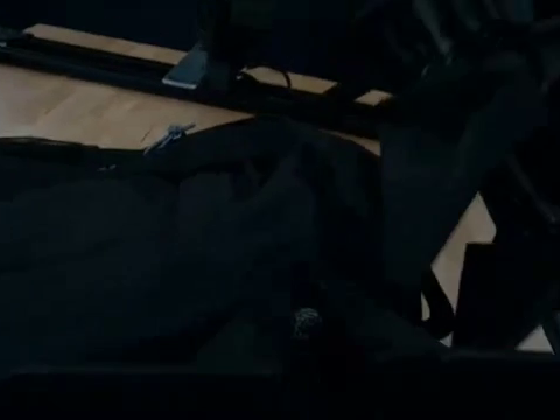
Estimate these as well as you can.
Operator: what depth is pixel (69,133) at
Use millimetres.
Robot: Maybe 435 millimetres.
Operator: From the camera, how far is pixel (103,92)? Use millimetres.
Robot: Looks like 518 millimetres.
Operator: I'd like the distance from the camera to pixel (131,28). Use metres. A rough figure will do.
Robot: 1.15 metres from the camera.
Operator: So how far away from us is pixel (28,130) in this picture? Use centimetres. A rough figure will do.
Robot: Close to 43 centimetres.
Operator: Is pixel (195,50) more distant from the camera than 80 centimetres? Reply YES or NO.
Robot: NO.
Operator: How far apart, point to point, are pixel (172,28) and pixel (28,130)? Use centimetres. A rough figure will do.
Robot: The distance is about 83 centimetres.
